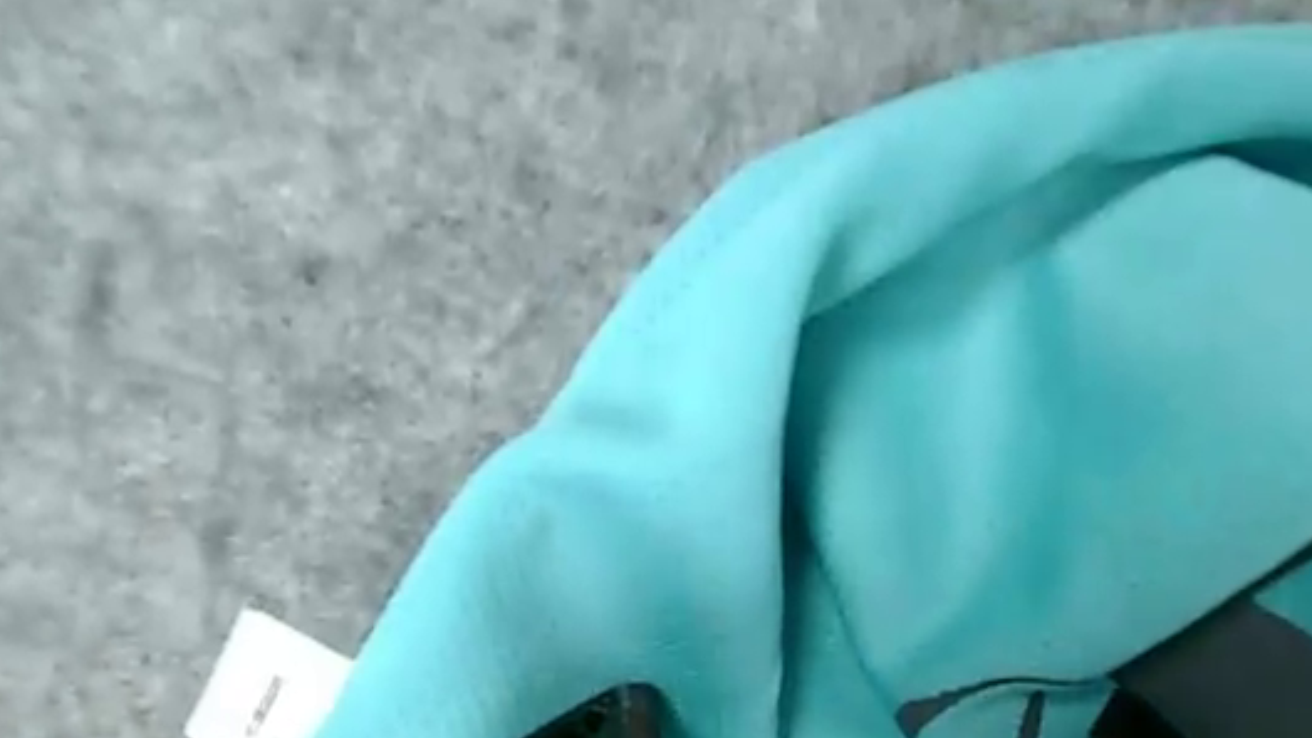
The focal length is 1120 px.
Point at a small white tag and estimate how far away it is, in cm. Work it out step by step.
Position in the image: (271, 692)
Endpoints: (213, 671), (315, 728)
Apparent size = √((315 - 213)² + (728 - 671)²) = 117 px
Physical size ≈ 1.3 cm
Distance = focal length · physical size / apparent size = 1120 · 1.3 / 117 = 12.4 cm
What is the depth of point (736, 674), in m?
0.123
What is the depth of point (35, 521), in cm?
12.5
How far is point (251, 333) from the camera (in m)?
0.121
